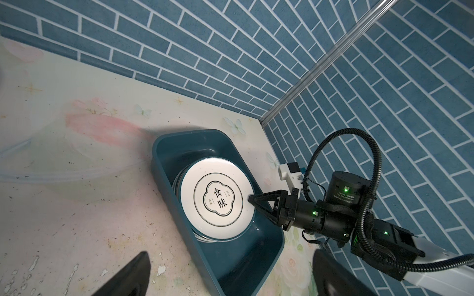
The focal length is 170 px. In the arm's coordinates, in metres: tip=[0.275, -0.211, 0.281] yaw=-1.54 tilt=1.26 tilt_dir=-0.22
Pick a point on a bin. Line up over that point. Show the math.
Bin: at (246, 261)
Spot straight below the gripper: (122, 294)
Offset right in the picture ≈ 0.256 m
Offset up in the picture ≈ 0.070 m
Picture right, in the arm's axes = (cos(yaw), sin(yaw)) = (cos(-1.54), sin(-1.54)) = (0.031, -1.000)
Picture up, in the arm's axes = (-sin(yaw), cos(yaw)) = (1.000, 0.031)
Move = offset right × picture right + offset up × picture up = 0.256 × (0.031, -1.000) + 0.070 × (1.000, 0.031) = (0.078, -0.254) m
Target = tip + move = (0.275, -0.211) + (0.078, -0.254) = (0.353, -0.465) m
Length of the move = √(0.078² + (-0.254)²) = 0.266 m
Lined up before the move (within 0.02 m)? 0.266 ≥ 0.02, so no
